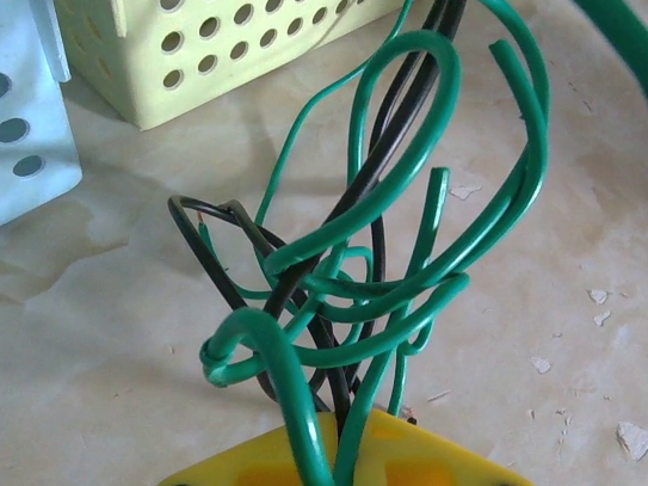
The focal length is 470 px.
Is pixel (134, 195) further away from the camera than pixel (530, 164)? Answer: yep
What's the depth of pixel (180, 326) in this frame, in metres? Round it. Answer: 0.15
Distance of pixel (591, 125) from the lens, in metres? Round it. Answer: 0.25
